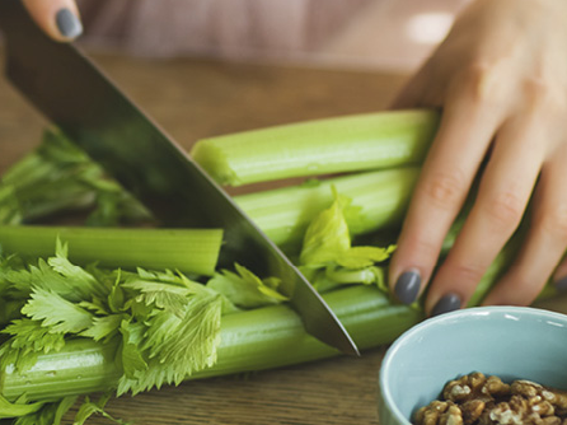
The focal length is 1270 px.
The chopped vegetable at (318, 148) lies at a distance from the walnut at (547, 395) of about 17.2 cm.
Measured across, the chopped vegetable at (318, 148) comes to 2.5 cm.
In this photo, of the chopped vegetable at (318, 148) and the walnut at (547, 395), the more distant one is the chopped vegetable.
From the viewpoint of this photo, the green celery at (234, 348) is 54.4 cm away.
